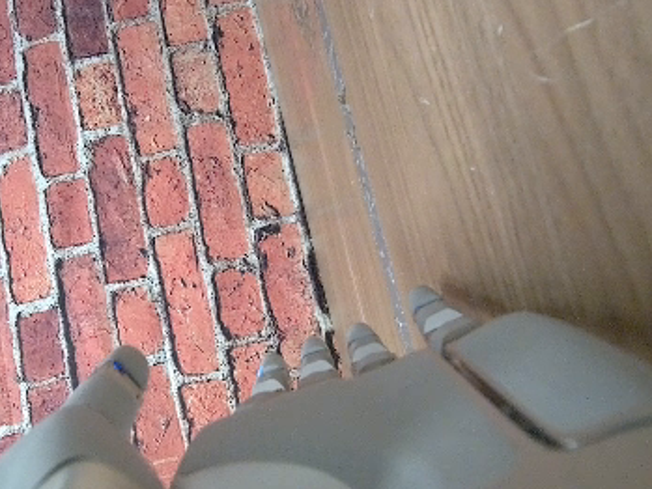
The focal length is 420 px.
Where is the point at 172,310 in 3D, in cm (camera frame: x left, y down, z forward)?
(20.3, 8.0, 51.8)

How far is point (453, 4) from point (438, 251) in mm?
95

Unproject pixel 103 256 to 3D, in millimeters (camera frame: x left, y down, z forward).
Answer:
(300, 14, 517)

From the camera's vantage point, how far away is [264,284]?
54.2 cm

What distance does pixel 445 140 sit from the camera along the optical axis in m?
0.19

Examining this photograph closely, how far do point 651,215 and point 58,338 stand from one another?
1.920ft

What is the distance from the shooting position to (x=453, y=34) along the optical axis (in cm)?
16.8

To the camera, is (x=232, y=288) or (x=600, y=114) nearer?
(x=600, y=114)

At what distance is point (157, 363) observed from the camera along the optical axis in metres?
0.51

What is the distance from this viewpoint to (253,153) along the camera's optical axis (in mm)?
568

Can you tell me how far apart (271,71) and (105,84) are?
23.4cm

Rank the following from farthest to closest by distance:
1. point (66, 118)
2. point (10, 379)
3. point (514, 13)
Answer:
point (66, 118)
point (10, 379)
point (514, 13)

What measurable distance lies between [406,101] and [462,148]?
1.91 inches

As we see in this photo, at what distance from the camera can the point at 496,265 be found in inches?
6.74

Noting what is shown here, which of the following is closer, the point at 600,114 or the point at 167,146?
the point at 600,114

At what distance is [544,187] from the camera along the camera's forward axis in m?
0.14

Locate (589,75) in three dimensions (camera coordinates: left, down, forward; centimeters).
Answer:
(-6.3, -3.7, 11.8)

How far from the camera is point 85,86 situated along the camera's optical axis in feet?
1.81

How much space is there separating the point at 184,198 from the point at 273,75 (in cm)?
19.4

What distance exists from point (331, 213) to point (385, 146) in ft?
0.56

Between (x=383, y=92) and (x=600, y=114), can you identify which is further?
(x=383, y=92)

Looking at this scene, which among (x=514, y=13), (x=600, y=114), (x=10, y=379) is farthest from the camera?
(x=10, y=379)

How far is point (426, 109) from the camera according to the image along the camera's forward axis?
0.20 metres
